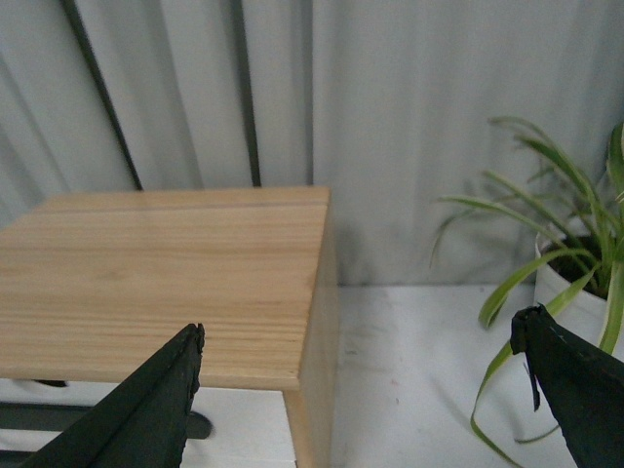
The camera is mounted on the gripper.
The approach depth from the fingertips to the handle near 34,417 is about 0.090 meters.
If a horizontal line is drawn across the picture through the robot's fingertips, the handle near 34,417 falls below it.
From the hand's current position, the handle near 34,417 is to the left.
